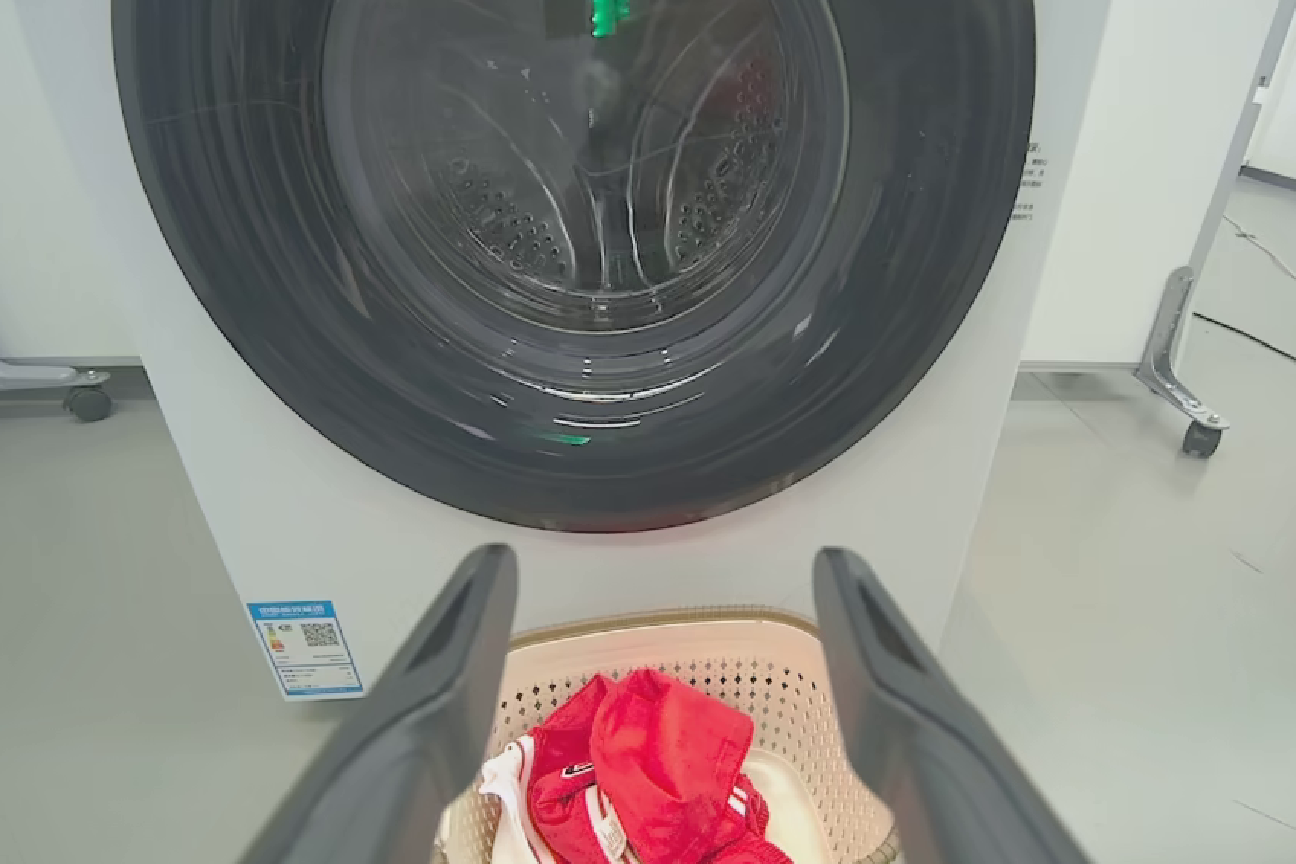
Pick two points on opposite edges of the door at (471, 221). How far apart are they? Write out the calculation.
Actual span ≈ 45.6 cm
Opposite edges: (157, 221), (999, 221)
Span in the image = 999 - 157 = 842 px
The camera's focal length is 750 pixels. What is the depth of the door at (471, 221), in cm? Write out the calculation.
Distance = focal length · actual span / span in the image = 750 · 45.6 / 842 = 40.6 cm
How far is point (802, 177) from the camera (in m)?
0.45
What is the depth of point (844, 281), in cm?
43.9
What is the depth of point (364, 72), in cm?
40.4
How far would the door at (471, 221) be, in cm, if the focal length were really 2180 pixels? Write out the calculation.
Distance = focal length · actual span / span in the image = 2180 · 45.6 / 842 = 118.1 cm
